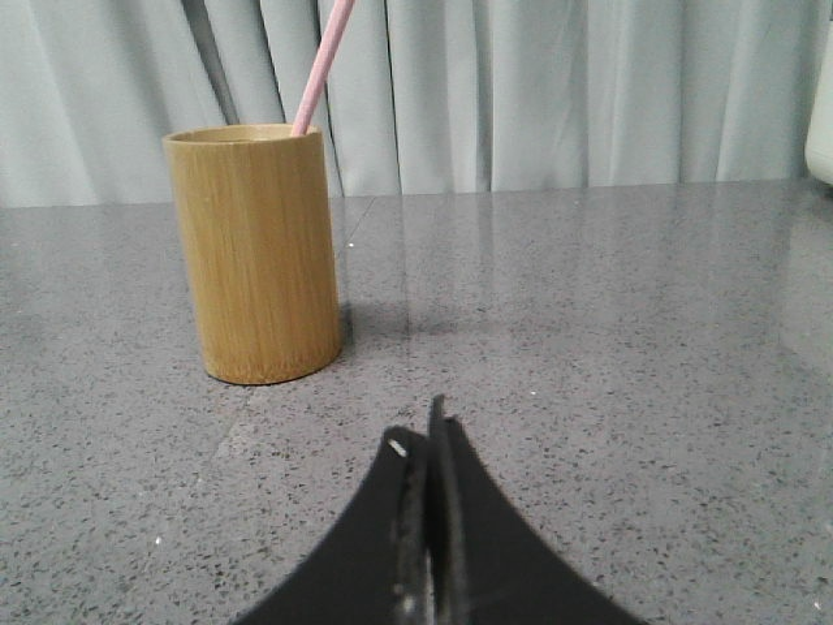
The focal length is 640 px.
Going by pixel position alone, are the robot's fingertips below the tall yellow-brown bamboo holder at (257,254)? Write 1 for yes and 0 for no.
1
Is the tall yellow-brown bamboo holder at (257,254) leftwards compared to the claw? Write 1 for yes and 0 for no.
1
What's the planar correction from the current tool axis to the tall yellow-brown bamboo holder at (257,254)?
left by 0.083 m and down by 0.022 m
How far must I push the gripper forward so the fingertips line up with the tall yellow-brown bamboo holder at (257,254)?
0.211 m
